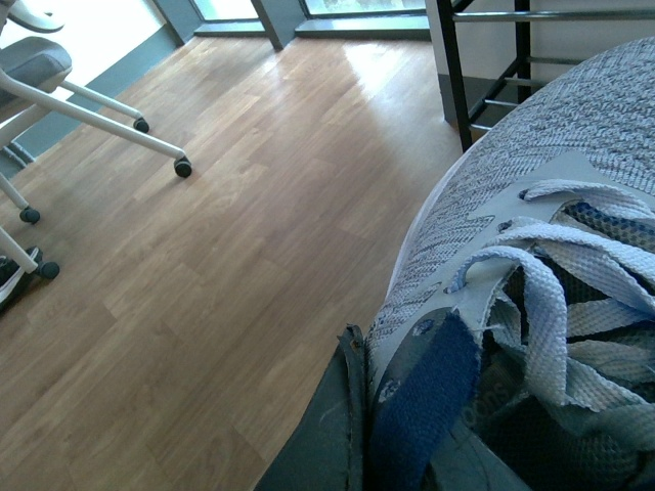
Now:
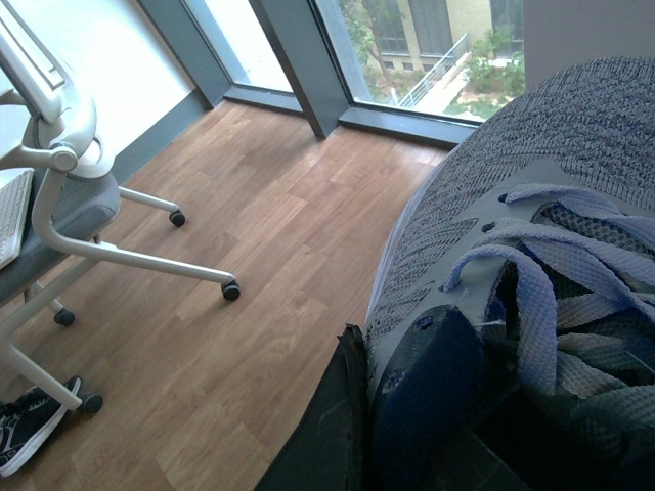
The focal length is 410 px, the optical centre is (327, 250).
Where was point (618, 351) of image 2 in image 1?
on the gripper
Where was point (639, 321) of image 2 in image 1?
on the gripper
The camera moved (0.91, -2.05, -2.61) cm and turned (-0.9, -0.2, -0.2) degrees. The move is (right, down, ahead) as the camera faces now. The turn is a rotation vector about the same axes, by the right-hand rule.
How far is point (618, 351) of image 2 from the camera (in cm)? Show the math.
Same point in image 1: it moves with the camera, so can't triangulate
Depth: about 8.3 cm
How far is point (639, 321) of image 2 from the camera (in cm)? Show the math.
Same point in image 1: it moves with the camera, so can't triangulate
Depth: about 8.5 cm
